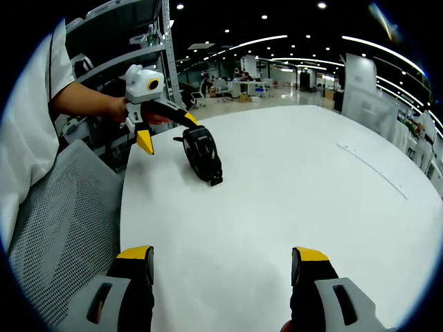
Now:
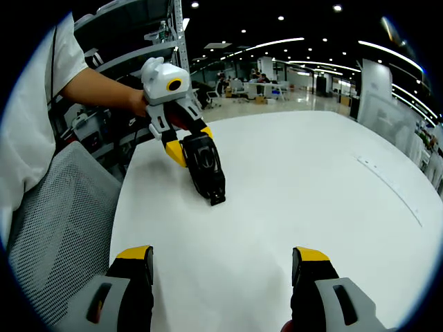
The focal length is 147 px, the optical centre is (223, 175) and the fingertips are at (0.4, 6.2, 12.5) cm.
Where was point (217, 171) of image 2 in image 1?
[214, 157]
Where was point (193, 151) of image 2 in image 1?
[194, 140]
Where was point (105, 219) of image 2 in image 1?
[110, 214]
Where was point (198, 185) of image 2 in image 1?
[198, 169]
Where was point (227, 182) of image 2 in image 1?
[222, 167]
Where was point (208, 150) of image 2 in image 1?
[206, 139]
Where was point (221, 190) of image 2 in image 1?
[219, 172]
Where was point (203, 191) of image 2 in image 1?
[203, 174]
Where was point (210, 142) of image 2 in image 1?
[207, 132]
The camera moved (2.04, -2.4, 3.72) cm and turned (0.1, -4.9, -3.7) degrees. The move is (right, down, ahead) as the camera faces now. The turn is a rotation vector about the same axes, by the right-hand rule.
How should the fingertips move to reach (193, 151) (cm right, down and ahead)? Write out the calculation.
Match in image 1: (194, 140)
Lens distortion: small
With the camera's turn undone = (194, 140) rotated by (-0.1, 4.9, 3.7) degrees = (209, 139)
Disparity in x = 209 - 193 = 16 px
Pixels from centre = 209 - 223 = -14 px
Depth = (focal length * move right - pixels from centre * move ahead) / disparity = (147 * 2.04 - (-14) * 3.72) / 16 = (299.88 - (-52.08)) / 16 = 351.96 / 16 = 22.0 cm
Right of the camera: about -4.6 cm
Down from the camera: about -3.7 cm
From the fingertips = (right, down, depth) - fingertips = (-4.6, -3.7, 22.0) - (0.4, 6.2, 12.5) = (-5.0, -9.9, 9.5) cm
Would the fingertips close on that exact spot? no
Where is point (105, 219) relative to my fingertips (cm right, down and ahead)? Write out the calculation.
Match in image 1: (110, 214)
Lens distortion: too large to triangulate
Depth by eye: about 21.0 cm
Right of the camera: about -23.2 cm
Down from the camera: about 8.6 cm
From the fingertips = (right, down, depth) - fingertips = (-23.2, 8.6, 21.0) - (0.4, 6.2, 12.5) = (-23.6, 2.4, 8.5) cm
Would the fingertips close on that exact spot? no
